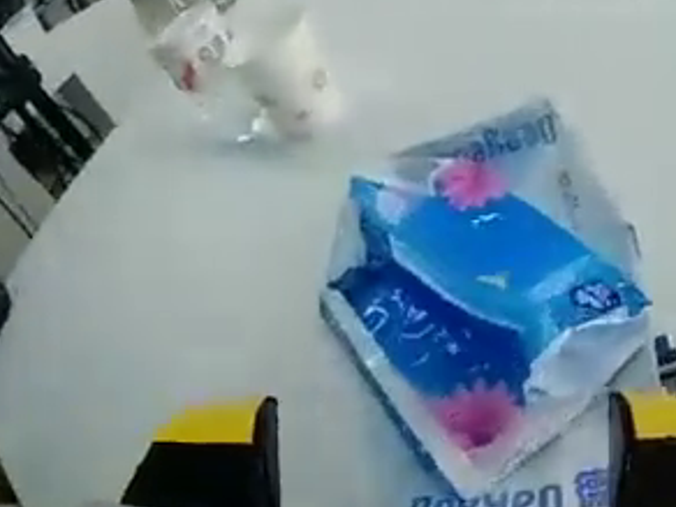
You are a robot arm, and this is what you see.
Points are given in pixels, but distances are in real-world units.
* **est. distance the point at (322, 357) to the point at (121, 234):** 10in
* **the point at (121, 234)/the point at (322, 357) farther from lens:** the point at (121, 234)
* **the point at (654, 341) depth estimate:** 6in
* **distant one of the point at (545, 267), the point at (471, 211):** the point at (471, 211)
